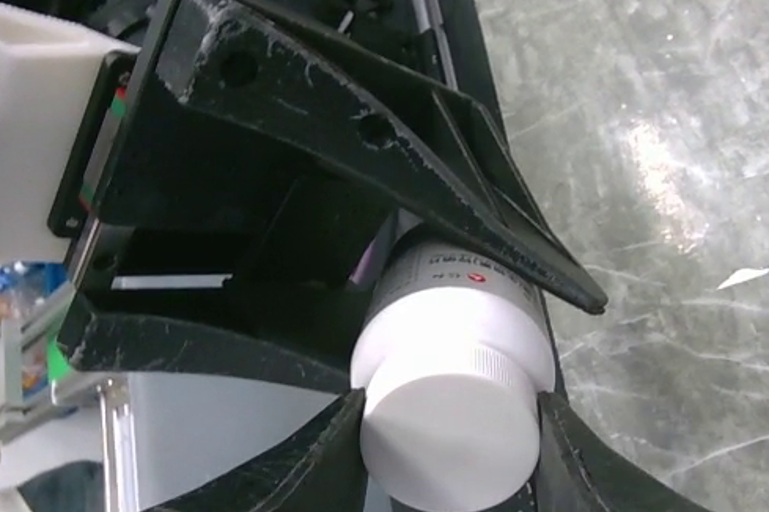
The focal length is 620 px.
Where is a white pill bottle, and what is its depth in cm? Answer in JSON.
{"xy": [452, 357], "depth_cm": 12.8}
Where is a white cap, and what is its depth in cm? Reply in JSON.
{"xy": [452, 432], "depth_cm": 13.0}
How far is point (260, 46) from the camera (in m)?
0.122
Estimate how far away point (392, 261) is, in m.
0.173
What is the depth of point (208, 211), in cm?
16.0
